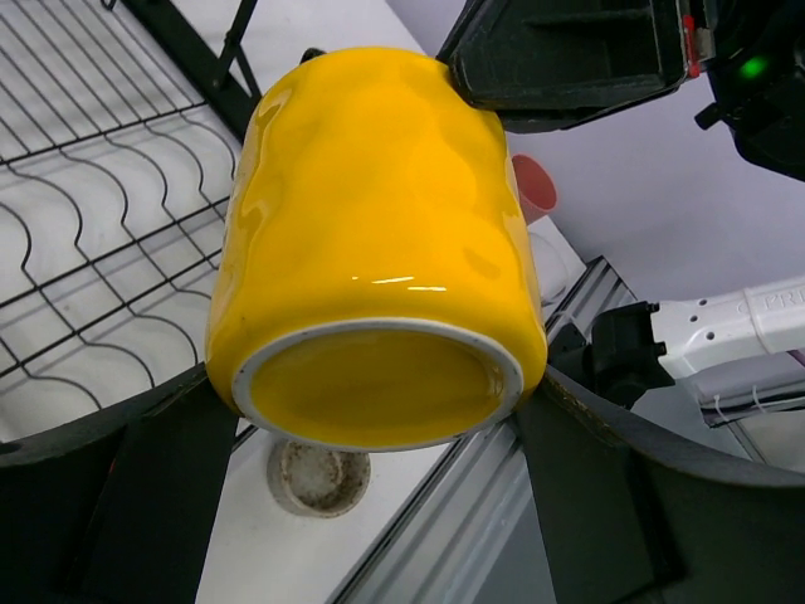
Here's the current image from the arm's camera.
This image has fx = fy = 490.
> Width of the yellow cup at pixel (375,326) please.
Something like 2.8 in.
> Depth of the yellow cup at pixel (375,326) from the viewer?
3.7 in or so.
